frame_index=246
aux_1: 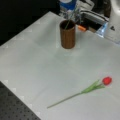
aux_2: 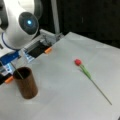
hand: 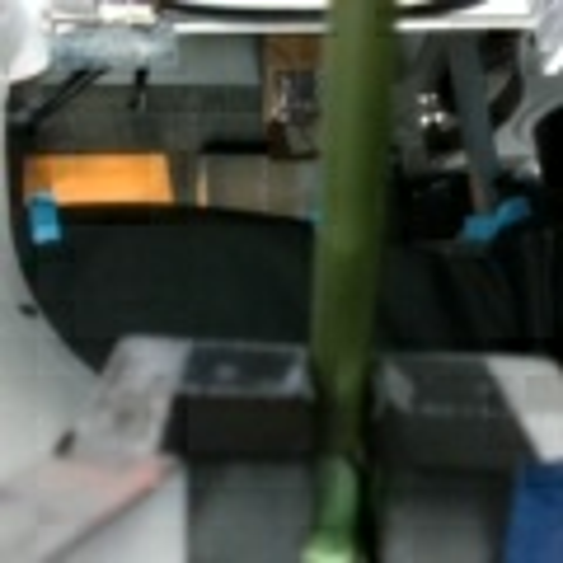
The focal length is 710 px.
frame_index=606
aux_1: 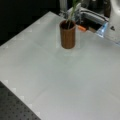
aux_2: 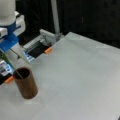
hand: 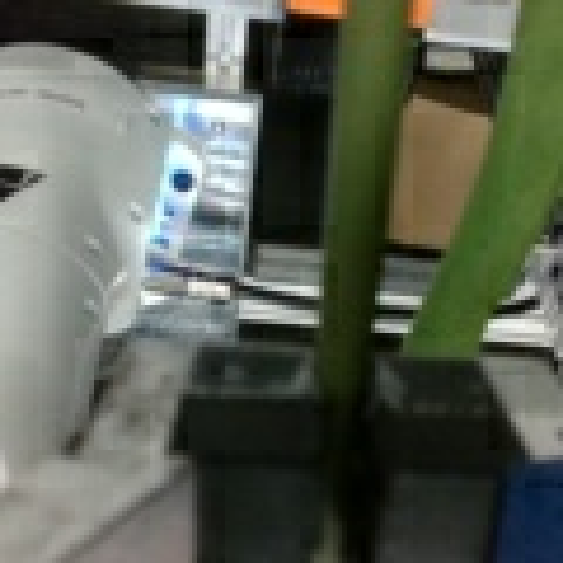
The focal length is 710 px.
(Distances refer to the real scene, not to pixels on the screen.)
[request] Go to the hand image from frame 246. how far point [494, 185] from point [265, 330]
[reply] 0.47 m or so.
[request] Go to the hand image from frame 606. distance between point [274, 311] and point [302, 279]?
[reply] My estimate is 0.05 m.
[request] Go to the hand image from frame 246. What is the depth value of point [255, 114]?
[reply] I'd estimate 2.05 m.
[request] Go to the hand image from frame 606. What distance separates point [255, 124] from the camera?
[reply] It's about 0.46 m away.
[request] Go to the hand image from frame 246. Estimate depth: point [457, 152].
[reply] Roughly 1.88 m.
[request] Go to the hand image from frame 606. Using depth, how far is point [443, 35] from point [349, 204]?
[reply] 0.27 m or so.
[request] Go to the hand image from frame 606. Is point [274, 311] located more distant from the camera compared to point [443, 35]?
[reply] Yep.
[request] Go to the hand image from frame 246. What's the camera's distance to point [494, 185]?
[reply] I'd say 1.17 m.
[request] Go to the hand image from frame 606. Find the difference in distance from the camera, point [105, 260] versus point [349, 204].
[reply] 0.31 m farther.
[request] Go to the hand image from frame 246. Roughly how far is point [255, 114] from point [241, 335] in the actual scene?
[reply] I get 1.21 m.
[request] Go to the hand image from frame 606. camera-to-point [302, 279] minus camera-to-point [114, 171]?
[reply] by 0.24 m
